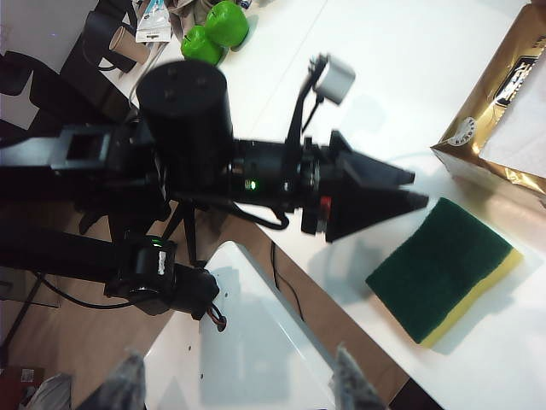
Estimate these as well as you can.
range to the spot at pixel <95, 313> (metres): 2.76
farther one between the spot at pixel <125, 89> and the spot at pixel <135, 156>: spot at pixel <125, 89>
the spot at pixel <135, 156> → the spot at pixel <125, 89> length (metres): 1.13
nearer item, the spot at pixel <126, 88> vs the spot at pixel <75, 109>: spot at pixel <126, 88>
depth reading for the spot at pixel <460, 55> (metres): 0.40
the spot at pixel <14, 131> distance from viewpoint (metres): 3.28
